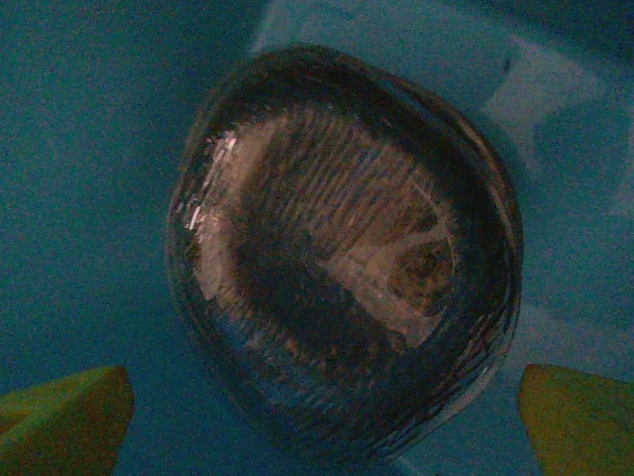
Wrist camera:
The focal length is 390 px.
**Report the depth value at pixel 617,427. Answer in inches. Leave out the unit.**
2.5

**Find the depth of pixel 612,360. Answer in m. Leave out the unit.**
0.135

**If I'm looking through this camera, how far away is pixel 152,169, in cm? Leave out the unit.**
18.5

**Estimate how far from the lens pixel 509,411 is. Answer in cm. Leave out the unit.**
15.7

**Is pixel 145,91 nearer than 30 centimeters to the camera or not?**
Yes.

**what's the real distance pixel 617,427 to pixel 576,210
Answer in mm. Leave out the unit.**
90

